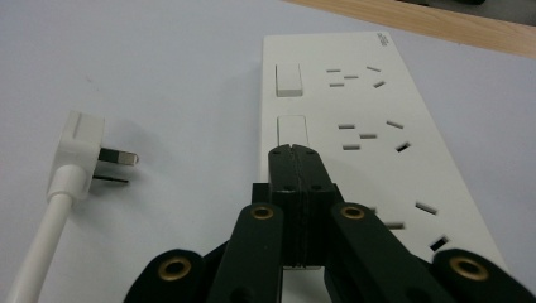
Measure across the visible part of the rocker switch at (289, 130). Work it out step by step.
Actual size ≈ 1.3 cm
Opposite edges: (278, 130), (306, 130)
Apparent size = 306 - 278 = 28 px
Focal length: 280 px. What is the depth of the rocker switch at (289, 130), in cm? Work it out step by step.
Depth = focal length · actual size / apparent size = 280 · 1.3 / 28 = 13.0 cm
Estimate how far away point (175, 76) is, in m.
0.205
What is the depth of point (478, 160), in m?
0.146
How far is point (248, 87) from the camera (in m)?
0.192
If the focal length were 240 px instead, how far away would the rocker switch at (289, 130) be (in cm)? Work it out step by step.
Depth = focal length · actual size / apparent size = 240 · 1.3 / 28 = 11.1 cm
